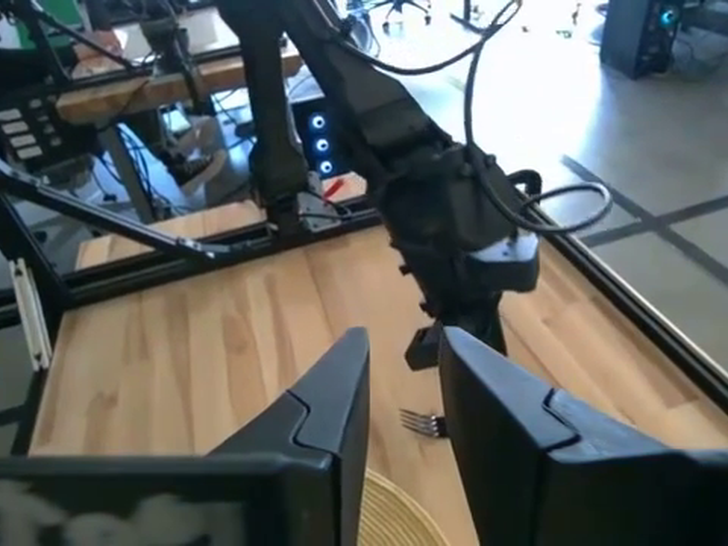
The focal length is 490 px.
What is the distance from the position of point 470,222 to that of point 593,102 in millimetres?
3137

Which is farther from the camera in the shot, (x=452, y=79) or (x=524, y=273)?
(x=452, y=79)

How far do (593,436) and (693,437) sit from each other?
536 mm

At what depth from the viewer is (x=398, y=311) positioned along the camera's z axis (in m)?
0.665

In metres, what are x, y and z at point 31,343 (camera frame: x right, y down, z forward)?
(-0.445, 0.094, 0.659)

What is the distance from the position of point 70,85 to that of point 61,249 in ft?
3.412

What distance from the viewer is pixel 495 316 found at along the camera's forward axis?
487 millimetres

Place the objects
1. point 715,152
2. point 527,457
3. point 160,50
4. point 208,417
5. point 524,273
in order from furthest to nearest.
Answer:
point 715,152, point 160,50, point 208,417, point 524,273, point 527,457

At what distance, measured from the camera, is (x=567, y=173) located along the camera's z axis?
245.0cm

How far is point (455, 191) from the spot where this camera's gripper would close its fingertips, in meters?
0.274

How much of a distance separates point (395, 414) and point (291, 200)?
377 millimetres

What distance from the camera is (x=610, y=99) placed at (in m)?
3.034

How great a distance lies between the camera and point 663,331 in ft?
1.864

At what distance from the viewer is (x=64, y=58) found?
5.331 ft

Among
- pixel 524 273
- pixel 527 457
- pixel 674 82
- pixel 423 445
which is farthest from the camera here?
pixel 674 82

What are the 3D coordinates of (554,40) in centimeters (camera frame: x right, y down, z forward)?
(154.7, -189.0, 396.2)

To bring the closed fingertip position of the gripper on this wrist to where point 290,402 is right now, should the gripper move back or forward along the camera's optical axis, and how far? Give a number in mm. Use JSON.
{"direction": "back", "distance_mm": 38}

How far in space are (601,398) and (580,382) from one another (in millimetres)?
27

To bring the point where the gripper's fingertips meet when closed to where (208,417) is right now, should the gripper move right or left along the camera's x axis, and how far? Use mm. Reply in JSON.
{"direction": "left", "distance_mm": 190}

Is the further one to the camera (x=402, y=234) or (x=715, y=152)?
(x=715, y=152)

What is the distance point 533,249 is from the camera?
1.354ft

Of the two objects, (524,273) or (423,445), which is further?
(423,445)

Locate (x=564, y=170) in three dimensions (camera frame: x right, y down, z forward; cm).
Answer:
(101.6, -51.7, 247.8)

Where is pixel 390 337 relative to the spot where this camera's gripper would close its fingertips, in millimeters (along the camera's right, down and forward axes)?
(23, 64, 522)

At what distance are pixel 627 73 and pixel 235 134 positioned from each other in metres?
2.570

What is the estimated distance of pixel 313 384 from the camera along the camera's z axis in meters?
0.077

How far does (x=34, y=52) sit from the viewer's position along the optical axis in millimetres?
1552
